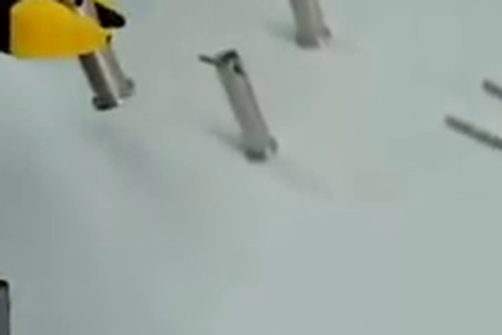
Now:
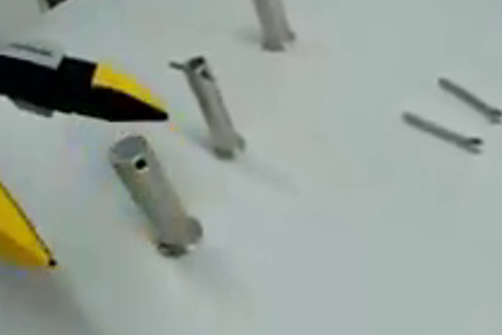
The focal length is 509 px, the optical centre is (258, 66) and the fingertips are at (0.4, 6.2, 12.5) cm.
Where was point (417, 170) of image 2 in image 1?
[460, 176]
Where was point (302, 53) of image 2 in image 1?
[337, 50]
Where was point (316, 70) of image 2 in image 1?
[352, 68]
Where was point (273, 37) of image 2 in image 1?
[308, 32]
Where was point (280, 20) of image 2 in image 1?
[315, 14]
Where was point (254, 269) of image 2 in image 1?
[280, 271]
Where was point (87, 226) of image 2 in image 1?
[107, 221]
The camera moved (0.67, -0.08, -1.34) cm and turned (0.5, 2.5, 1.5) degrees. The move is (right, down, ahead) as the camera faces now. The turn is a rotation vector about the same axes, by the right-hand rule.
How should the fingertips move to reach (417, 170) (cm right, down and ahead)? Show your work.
Match in image 1: (460, 176)
Lens distortion: too large to triangulate
Depth by eye ≈ 24.1 cm
Right of the camera ≈ 7.9 cm
Down from the camera ≈ 5.2 cm
From the fingertips = (right, down, depth) − fingertips = (7.9, 5.2, 24.1) − (0.4, 6.2, 12.5) = (7.5, -1.0, 11.6) cm
Would closing now pinch that exact spot? no
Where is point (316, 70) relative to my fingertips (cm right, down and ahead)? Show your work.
Match in image 1: (352, 68)
Lens distortion: small
Without the rotation = (352, 68) rotated by (-0.5, -2.5, -1.5) degrees = (329, 70)
Disparity in x = 329 − 316 = 13 px
Pixels from centre = 329 − 258 = 71 px
Depth = (focal length × move right − pixels from centre × move ahead) / disparity = (509 × 0.67 − 71 × (-1.34)) / 13 = (341.03 − (-95.14)) / 13 = 436.17 / 13 = 33.6 cm
Right of the camera = (x − centre x) × depth / focal length = (316 − 258) × 33.6 / 509 = 3.8 cm
Down from the camera = (y − centre y) × depth / focal length = (70 − 66) × 33.6 / 509 = 0.3 cm
From the fingertips = (right, down, depth) − fingertips = (3.8, 0.3, 33.6) − (0.4, 6.2, 12.5) = (3.4, -5.9, 21.1) cm
Would closing now pinch that exact spot? no
